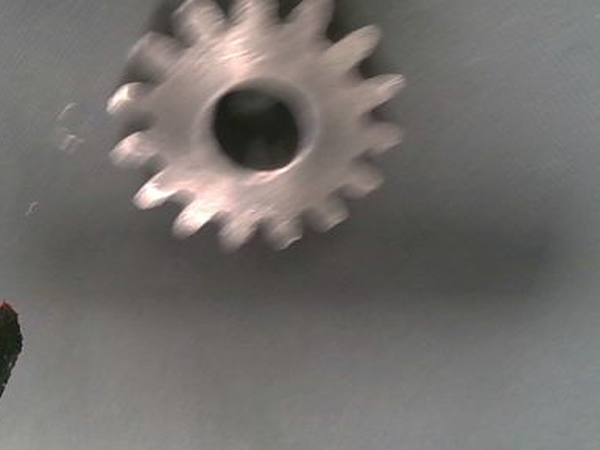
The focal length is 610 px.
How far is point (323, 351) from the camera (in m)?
0.141
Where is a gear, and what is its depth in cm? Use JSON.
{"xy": [254, 53], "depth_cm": 10.2}
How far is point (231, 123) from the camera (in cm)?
10.9
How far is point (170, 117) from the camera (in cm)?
10.8
